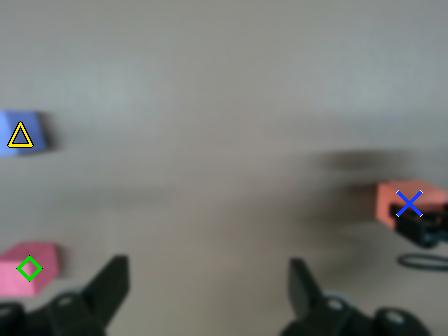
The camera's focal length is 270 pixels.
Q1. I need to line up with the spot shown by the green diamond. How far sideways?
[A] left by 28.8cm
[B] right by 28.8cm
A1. A

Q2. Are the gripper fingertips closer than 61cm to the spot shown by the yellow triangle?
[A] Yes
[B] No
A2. A

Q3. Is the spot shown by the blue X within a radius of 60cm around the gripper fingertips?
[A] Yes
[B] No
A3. A

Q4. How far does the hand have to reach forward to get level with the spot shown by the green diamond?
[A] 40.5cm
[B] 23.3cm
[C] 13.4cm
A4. B

